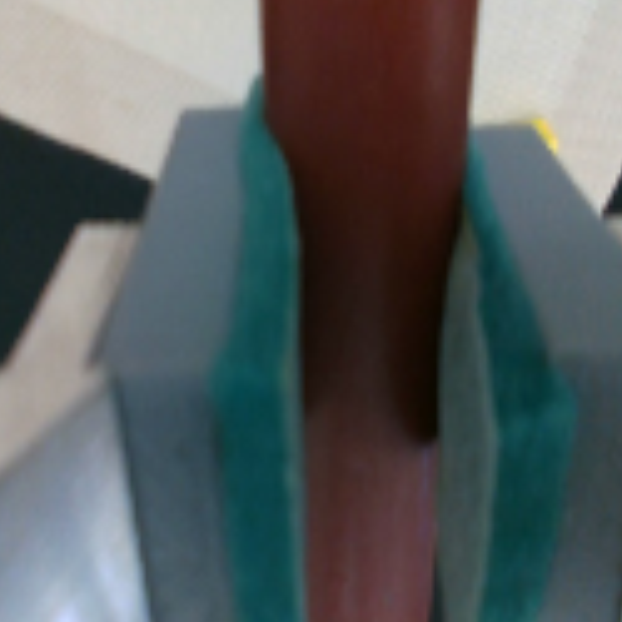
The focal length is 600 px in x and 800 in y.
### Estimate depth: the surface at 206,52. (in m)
0.27 m.

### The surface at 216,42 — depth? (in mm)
268 mm.

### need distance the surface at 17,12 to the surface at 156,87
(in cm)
6 cm.

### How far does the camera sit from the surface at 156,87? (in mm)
275 mm.

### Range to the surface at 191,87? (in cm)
28 cm.

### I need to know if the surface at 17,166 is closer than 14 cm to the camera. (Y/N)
N.

